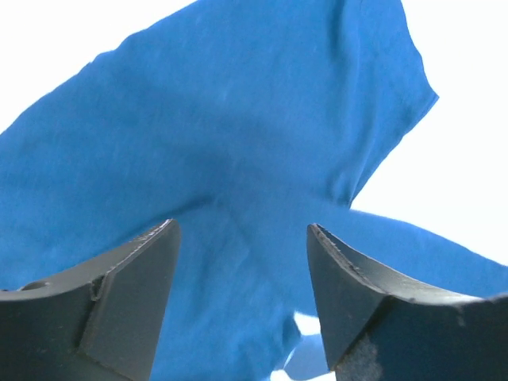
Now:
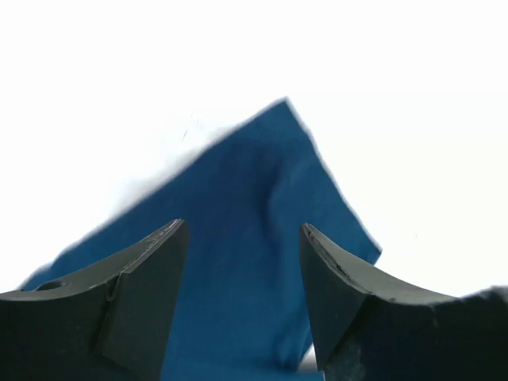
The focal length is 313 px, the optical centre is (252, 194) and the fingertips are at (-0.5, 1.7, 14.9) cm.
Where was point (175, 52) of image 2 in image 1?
out of view
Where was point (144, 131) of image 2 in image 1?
out of view
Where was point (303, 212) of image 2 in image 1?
[370, 36]
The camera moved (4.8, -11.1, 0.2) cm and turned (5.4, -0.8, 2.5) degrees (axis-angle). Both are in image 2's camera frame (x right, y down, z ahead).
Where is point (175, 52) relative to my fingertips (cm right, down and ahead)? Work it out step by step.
Same point in image 1: out of view, so can't triangulate
Depth ≈ 19.4 cm
Right of the camera = (x - centre x) × depth / focal length = (175 - 252) × 19.4 / 313 = -4.8 cm
Down from the camera = (y - centre y) × depth / focal length = (52 - 194) × 19.4 / 313 = -8.8 cm
From the fingertips = (right, down, depth) - fingertips = (-4.8, -8.8, 19.4) - (-0.5, 1.7, 14.9) = (-4.3, -10.5, 4.5) cm
Between the fingers? no
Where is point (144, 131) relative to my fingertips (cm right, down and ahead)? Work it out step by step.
Same point in image 1: out of view, so can't triangulate
Depth ≈ 19.7 cm
Right of the camera = (x - centre x) × depth / focal length = (144 - 252) × 19.7 / 313 = -6.8 cm
Down from the camera = (y - centre y) × depth / focal length = (131 - 194) × 19.7 / 313 = -4.0 cm
From the fingertips = (right, down, depth) - fingertips = (-6.8, -4.0, 19.7) - (-0.5, 1.7, 14.9) = (-6.3, -5.7, 4.8) cm
Between the fingers? no
